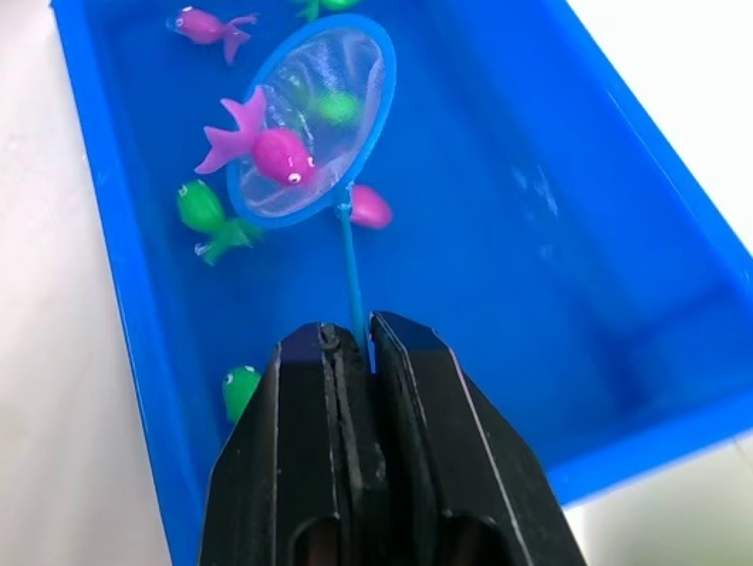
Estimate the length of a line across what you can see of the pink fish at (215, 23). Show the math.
Physical size ≈ 3.0 cm
Edges: (190, 7), (245, 42)
Size in pixels = sqrt((245 - 190)^2 + (42 - 7)^2) = 65 px
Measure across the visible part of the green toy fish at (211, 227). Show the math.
Physical size ≈ 3.1 cm
Edges: (176, 198), (234, 247)
Size in pixels = sqrt((234 - 176)^2 + (247 - 198)^2) = 76 px
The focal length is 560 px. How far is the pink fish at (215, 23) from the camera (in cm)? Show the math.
Distance from the camera = focal length * physical size / size in pixels = 560 * 3.0 / 65 = 25.8 cm
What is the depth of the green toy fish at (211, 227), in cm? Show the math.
Distance from the camera = focal length * physical size / size in pixels = 560 * 3.1 / 76 = 22.8 cm
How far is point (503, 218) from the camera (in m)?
0.232
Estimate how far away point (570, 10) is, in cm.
20.7
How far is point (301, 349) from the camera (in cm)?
7.8
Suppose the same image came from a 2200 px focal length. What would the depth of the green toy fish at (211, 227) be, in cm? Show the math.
Distance from the camera = focal length * physical size / size in pixels = 2200 * 3.1 / 76 = 89.7 cm
